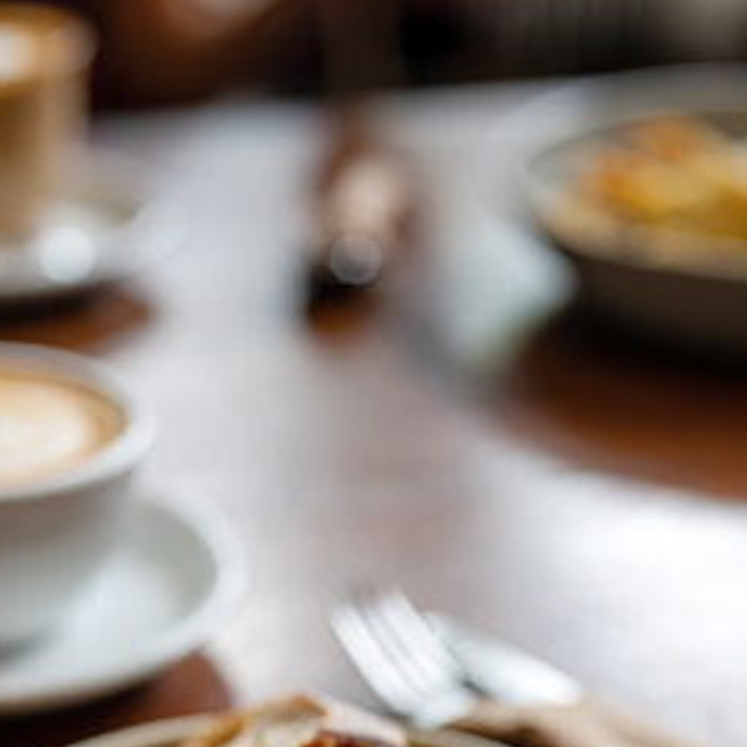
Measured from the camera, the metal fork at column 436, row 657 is 81.6cm away.
